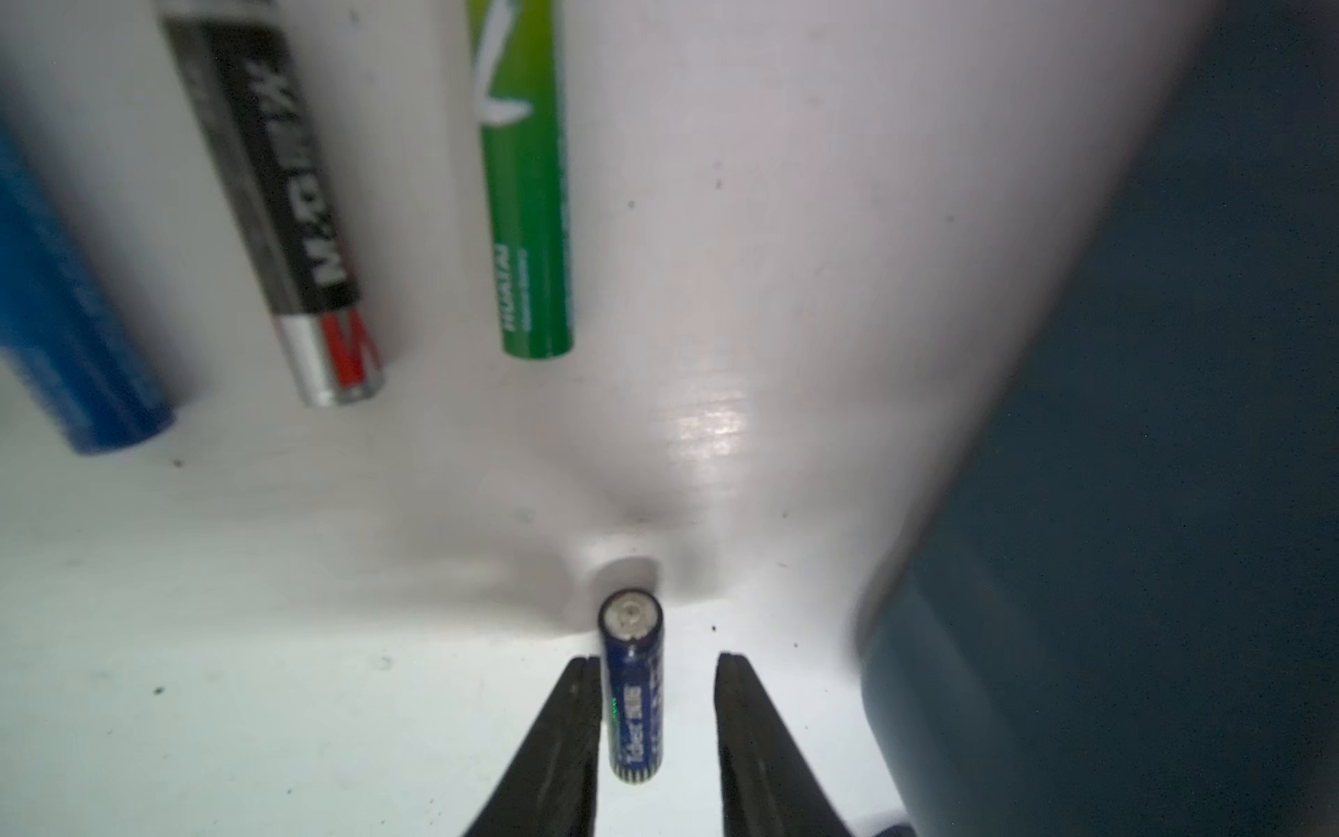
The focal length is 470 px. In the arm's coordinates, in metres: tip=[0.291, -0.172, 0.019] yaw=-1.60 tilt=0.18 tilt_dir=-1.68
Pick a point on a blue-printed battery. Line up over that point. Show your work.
Blue-printed battery: pixel (630, 612)
Going straight down, the gripper lands at: (663, 672)
Offset right in the picture ≈ -0.006 m
Offset up in the picture ≈ 0.012 m
Picture right, in the arm's axes = (cos(yaw), sin(yaw)) = (cos(-1.60), sin(-1.60)) = (-0.029, -1.000)
Picture up, in the arm's axes = (-sin(yaw), cos(yaw)) = (1.000, -0.029)
Move = offset right · picture right + offset up · picture up = -0.006 · (-0.029, -1.000) + 0.012 · (1.000, -0.029) = (0.012, 0.006) m
Target = tip + move = (0.291, -0.172) + (0.012, 0.006) = (0.303, -0.166) m
Length of the move = √(0.012² + 0.006²) = 0.013 m
Lined up before the move (within 0.02 m)? 0.013 < 0.02, so yes
